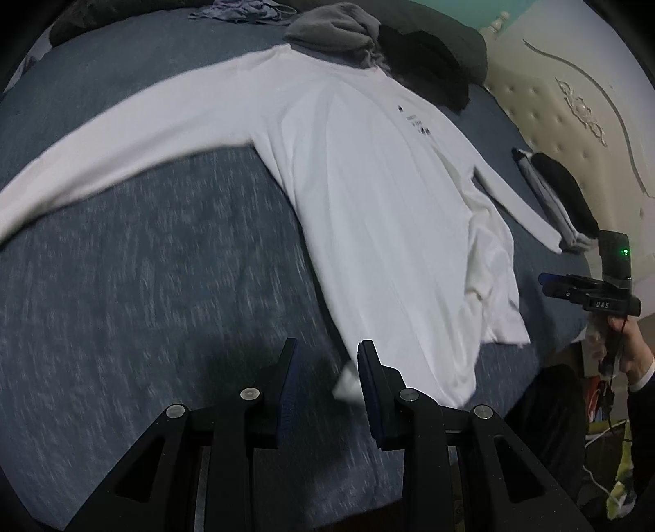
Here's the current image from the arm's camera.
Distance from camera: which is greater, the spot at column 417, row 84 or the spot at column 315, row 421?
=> The spot at column 417, row 84.
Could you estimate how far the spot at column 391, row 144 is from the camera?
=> 324 mm.
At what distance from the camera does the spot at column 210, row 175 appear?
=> 207 mm.
